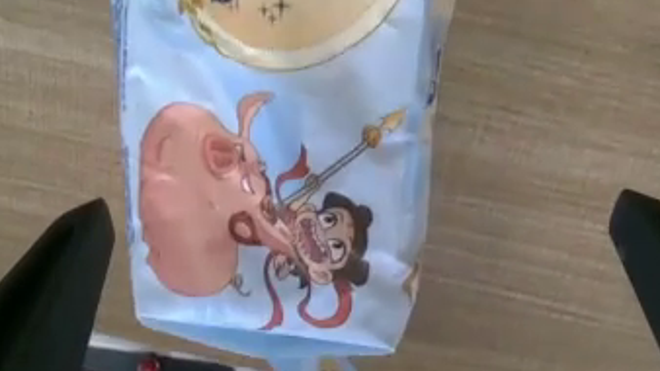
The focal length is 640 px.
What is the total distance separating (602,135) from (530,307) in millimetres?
73

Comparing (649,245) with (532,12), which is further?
(532,12)

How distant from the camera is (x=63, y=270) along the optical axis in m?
0.10

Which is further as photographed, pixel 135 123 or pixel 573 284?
pixel 573 284

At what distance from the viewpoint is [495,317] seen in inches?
10.30

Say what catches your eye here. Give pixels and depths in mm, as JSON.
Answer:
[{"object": "pack", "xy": [272, 114], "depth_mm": 139}]

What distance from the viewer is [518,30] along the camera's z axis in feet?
0.75

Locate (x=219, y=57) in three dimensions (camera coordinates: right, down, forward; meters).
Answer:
(-0.024, -0.027, 0.137)

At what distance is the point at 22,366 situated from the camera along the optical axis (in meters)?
0.08

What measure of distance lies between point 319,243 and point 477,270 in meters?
0.13

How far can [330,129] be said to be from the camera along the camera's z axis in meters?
0.14

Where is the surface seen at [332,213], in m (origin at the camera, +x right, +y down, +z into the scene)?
(0.001, 0.007, 0.145)

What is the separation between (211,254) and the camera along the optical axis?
15.1 cm

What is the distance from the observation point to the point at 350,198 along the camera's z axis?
144mm

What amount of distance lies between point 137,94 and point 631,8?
6.66 inches

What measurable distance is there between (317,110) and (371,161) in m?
0.02

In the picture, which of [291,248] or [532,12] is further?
[532,12]

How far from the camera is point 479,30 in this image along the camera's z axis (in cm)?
23.0
